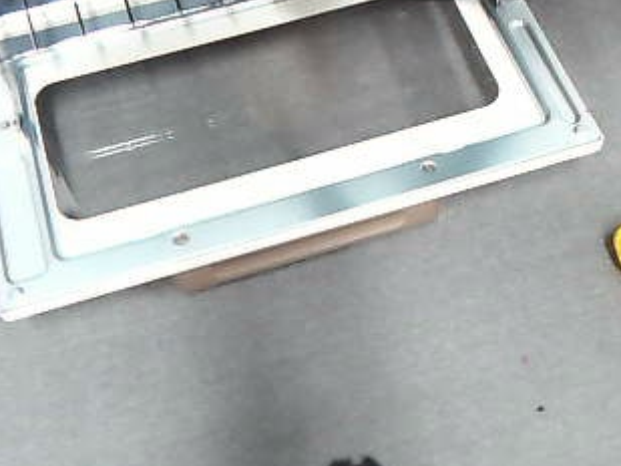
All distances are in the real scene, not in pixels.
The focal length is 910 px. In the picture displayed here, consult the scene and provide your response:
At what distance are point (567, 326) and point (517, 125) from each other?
101 mm

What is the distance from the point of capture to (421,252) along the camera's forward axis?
46.6 cm

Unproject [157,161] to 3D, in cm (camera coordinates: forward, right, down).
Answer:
(50.4, -8.3, -3.8)

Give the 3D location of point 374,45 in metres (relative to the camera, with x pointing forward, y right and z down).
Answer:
(0.533, 0.037, -0.108)

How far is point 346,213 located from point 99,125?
0.17 meters

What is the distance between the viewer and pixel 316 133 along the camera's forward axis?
506 millimetres

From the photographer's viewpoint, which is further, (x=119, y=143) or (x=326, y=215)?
(x=119, y=143)

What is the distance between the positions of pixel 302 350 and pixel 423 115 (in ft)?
0.50

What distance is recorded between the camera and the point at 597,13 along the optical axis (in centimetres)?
53.3

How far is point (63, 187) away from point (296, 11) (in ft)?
0.51

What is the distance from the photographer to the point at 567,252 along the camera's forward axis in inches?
18.09

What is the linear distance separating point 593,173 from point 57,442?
0.30m

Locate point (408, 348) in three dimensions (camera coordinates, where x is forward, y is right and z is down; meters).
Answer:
(0.440, 0.048, 0.056)

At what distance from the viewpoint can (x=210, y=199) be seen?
1.424 ft

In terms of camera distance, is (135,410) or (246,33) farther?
(246,33)

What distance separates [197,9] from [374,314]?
0.19 metres

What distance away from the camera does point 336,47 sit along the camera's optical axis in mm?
535

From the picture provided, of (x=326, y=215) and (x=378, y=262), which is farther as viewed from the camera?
(x=378, y=262)

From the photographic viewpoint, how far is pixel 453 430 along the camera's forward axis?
418mm

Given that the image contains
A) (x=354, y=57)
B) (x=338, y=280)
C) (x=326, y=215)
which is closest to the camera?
(x=326, y=215)

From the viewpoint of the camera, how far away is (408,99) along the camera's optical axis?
51.3cm

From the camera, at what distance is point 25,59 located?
1.583ft

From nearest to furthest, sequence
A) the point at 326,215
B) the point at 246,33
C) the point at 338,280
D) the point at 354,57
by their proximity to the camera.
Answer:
the point at 326,215
the point at 338,280
the point at 246,33
the point at 354,57
